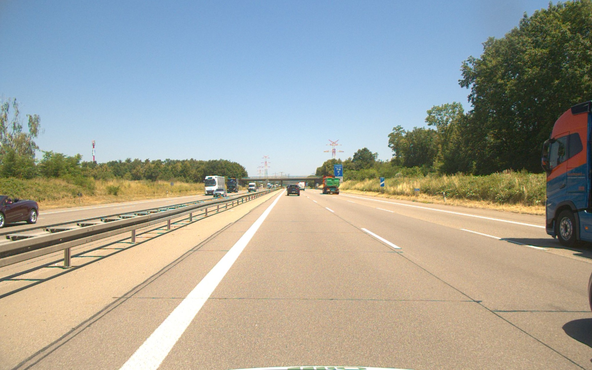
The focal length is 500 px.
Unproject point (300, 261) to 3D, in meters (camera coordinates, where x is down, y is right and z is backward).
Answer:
(1.53, 0.00, -10.09)

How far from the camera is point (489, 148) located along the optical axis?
65.7 meters

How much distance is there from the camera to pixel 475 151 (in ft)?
216

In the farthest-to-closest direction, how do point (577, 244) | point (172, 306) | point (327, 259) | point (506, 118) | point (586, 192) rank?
1. point (506, 118)
2. point (577, 244)
3. point (586, 192)
4. point (327, 259)
5. point (172, 306)

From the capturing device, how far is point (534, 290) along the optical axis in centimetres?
749

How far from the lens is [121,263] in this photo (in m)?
9.90

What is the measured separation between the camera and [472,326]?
5.47m

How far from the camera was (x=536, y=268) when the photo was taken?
942 centimetres

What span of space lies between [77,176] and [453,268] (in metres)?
66.7

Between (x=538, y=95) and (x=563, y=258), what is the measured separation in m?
42.6

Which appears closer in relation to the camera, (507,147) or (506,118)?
(506,118)

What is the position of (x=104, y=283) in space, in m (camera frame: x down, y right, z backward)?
(1.51, -3.06, -7.75)

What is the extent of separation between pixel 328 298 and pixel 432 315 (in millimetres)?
1469

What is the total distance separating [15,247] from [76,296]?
1016 millimetres

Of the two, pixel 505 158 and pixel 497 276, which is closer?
pixel 497 276

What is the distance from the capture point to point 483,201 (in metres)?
39.1

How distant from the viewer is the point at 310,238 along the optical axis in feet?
47.8

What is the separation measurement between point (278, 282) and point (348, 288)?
1.12 m

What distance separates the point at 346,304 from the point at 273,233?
9483 millimetres

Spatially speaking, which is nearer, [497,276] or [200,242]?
[497,276]

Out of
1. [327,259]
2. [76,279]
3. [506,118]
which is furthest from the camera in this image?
[506,118]

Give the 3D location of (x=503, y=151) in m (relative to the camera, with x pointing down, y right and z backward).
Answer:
(-3.89, 27.20, -66.70)

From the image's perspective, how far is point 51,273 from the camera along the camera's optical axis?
28.8 feet
